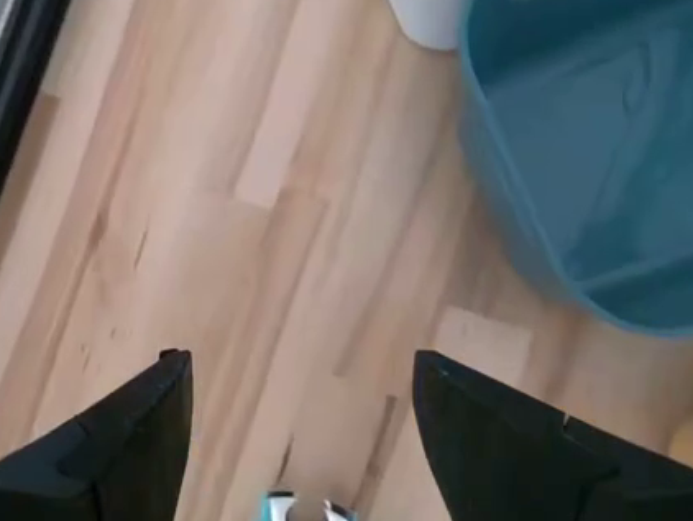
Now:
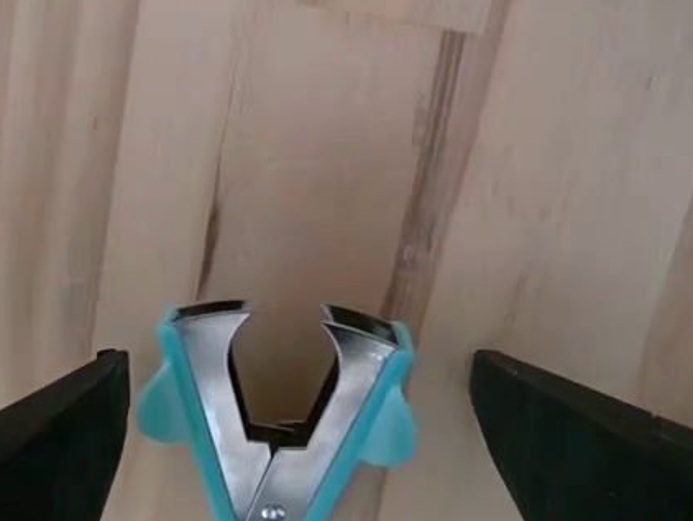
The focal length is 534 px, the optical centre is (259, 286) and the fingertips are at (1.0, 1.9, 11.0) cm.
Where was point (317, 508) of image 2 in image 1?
out of view
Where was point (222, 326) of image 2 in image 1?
[286, 503]
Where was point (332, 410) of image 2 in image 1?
out of view
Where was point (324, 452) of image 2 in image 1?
out of view
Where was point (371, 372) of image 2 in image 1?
out of view
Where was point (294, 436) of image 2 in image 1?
out of view
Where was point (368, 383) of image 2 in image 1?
out of view
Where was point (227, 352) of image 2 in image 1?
[286, 513]
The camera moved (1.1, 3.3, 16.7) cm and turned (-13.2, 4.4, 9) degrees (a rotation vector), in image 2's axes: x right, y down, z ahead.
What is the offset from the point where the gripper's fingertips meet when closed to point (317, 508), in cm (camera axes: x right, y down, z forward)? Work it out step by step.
Same point in image 1: out of view, so can't triangulate
Depth ≈ 10.5 cm
Right of the camera = (x - centre x) × depth / focal length = (317 - 259) × 10.5 / 534 = 1.1 cm
Down from the camera = (y - centre y) × depth / focal length = (508 - 286) × 10.5 / 534 = 4.4 cm
From the fingertips = (right, down, depth) - fingertips = (1.1, 4.4, 10.5) - (1.0, 1.9, 11.0) = (0.1, 2.5, -0.5) cm
If I closed now, would that point be between the fingertips? no
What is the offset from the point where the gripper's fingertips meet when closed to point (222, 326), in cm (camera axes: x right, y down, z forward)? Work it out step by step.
Same point in image 1: (286, 503)
Lens distortion: small
Without the rotation = (286, 503) rotated by (13.2, -4.4, -9) degrees = (267, 367)
Shift in x = 267 - 222 = 45 px
Pixels from centre = 267 - 259 = 8 px
Depth = (focal length × move right - pixels from centre × move ahead) / shift = (534 × 1.1 - 8 × 16.7) / 45 = (587.4 - 133.6) / 45 = 453.8 / 45 = 10.1 cm
Right of the camera = (x - centre x) × depth / focal length = (222 - 259) × 10.1 / 534 = -0.7 cm
Down from the camera = (y - centre y) × depth / focal length = (326 - 286) × 10.1 / 534 = 0.8 cm
From the fingertips = (right, down, depth) - fingertips = (-0.7, 0.8, 10.1) - (1.0, 1.9, 11.0) = (-1.7, -1.1, -0.9) cm
If I closed now, would that point be between the fingertips? maybe
